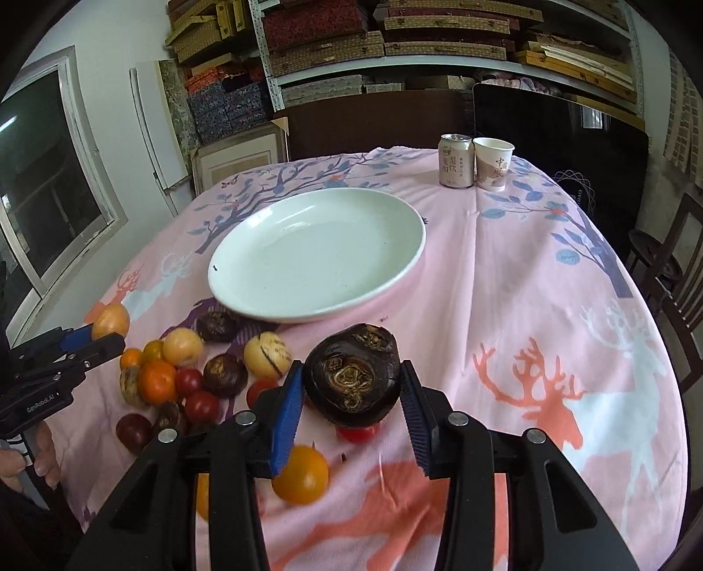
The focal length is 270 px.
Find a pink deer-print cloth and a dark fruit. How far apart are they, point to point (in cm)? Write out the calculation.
Pink deer-print cloth: pixel (518, 314), depth ≈ 21.4 cm
Dark fruit: pixel (352, 371), depth ≈ 11.0 cm
Difference across the image ≈ 15.2 cm
Depth difference = 21.4 - 11.0 = 10.4 cm
Distance = sqrt(difference across the image^2 + depth difference^2) = sqrt(15.2^2 + 10.4^2) = 18.4 cm
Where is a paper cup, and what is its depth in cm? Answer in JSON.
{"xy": [494, 153], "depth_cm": 34.8}
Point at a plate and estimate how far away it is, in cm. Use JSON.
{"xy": [316, 254], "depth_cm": 32.5}
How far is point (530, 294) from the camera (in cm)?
22.3
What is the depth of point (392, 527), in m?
0.119
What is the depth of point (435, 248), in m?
0.309
